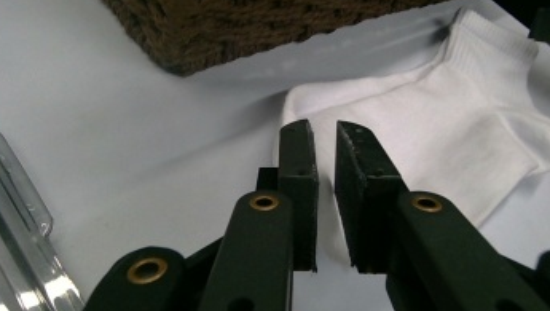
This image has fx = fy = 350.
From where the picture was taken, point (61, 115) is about 12.6 centimetres away.
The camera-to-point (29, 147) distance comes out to 11.6 centimetres.
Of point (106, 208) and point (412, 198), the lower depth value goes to point (412, 198).
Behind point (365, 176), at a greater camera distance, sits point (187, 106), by 7.0 centimetres.
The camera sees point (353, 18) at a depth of 22.1 centimetres.
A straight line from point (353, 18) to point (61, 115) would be 17.6 centimetres long.
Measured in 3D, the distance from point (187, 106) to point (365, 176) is 9.4 centimetres.
